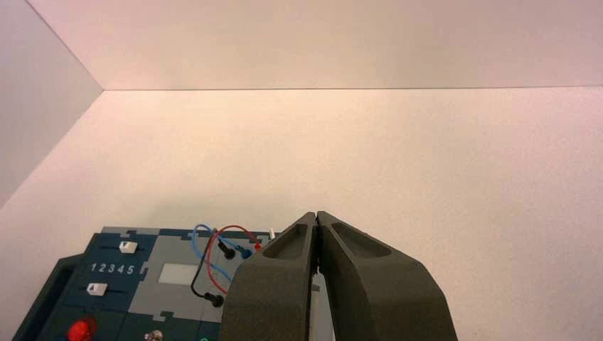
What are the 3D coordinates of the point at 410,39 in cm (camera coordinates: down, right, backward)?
(-22.9, 19.5, -53.2)

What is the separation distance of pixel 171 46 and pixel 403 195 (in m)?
0.58

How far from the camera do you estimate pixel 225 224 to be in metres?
0.51

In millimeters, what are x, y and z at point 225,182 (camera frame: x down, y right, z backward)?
(26, -139, -559)

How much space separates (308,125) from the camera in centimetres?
60.5

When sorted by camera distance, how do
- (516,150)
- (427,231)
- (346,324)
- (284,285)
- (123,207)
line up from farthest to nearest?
(123,207) → (516,150) → (427,231) → (346,324) → (284,285)

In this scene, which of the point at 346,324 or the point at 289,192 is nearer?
the point at 346,324

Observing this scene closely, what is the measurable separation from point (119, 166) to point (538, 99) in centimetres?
83.1

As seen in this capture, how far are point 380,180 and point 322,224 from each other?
0.40m

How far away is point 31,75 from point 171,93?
0.976 feet

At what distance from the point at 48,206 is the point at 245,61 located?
51.0 cm

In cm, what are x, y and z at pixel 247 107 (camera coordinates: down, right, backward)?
(-13.7, -11.7, -67.7)

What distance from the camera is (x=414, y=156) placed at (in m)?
0.51

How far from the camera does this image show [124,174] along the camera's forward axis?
629 millimetres

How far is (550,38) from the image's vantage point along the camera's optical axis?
0.48 meters

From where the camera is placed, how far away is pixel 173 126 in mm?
691

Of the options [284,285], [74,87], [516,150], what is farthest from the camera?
[74,87]

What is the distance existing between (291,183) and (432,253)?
9.67 inches

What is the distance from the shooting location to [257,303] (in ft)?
0.23

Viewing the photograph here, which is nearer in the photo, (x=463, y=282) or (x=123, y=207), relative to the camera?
(x=463, y=282)

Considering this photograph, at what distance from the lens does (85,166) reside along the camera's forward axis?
2.203 ft

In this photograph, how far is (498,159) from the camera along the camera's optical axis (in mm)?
479

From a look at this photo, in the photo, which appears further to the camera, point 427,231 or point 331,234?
point 427,231
